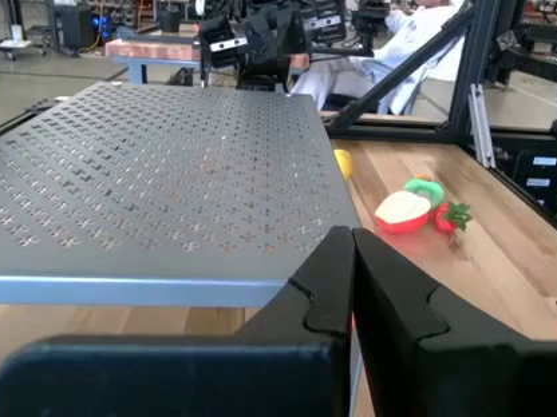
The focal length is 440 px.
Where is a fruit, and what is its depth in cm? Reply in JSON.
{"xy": [403, 210], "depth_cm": 49.6}
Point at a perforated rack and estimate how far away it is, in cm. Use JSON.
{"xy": [158, 197], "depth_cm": 22.9}
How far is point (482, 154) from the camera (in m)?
0.763
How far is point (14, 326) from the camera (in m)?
0.328
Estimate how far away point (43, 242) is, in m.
0.183
